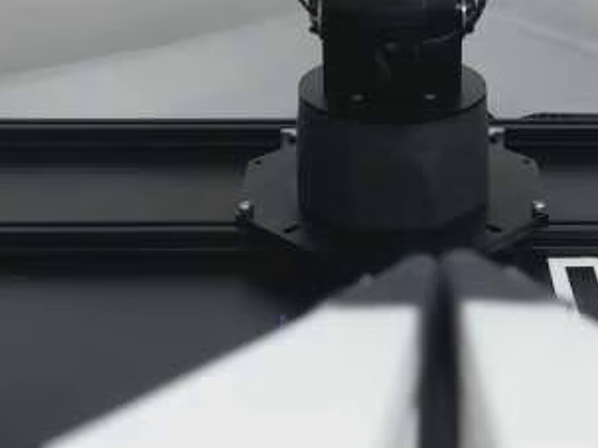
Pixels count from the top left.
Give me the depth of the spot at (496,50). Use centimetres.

101.2 cm

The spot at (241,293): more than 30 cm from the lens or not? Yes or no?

yes

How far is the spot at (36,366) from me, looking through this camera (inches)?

26.2 in

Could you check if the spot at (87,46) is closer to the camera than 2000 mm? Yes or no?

yes

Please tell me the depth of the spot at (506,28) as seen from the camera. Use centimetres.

100.9 cm

